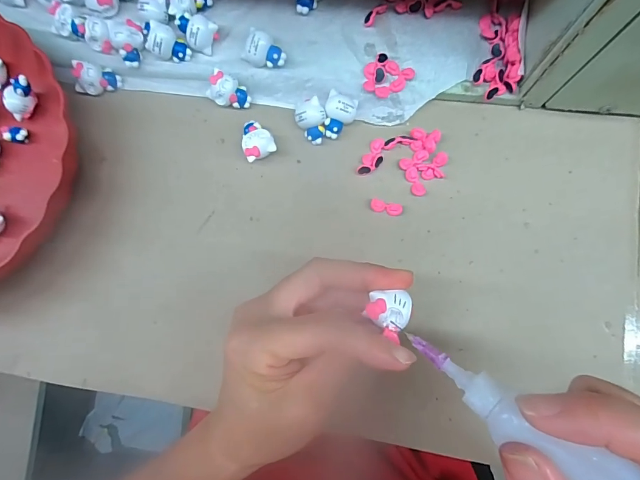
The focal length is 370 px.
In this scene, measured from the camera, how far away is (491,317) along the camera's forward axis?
0.276 metres

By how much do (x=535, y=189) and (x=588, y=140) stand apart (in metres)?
0.060

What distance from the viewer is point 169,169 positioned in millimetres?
310

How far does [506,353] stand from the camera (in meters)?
0.271

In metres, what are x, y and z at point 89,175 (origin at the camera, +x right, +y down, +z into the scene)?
(-0.195, -0.055, 0.306)

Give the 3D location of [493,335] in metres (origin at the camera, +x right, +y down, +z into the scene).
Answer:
(0.128, 0.070, 0.274)

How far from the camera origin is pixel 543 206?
0.287m

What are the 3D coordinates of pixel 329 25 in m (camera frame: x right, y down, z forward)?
(0.008, -0.175, 0.297)

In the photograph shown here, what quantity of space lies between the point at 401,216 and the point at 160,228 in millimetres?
197

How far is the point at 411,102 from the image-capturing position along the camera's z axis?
298mm

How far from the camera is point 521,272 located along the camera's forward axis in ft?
0.926

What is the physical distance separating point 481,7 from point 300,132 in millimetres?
173

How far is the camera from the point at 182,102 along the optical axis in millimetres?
316

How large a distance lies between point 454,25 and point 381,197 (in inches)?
5.80

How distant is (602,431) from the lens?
11.6 cm

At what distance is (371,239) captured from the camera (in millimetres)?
291

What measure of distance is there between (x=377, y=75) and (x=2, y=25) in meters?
0.302

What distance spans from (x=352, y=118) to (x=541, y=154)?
0.153 metres
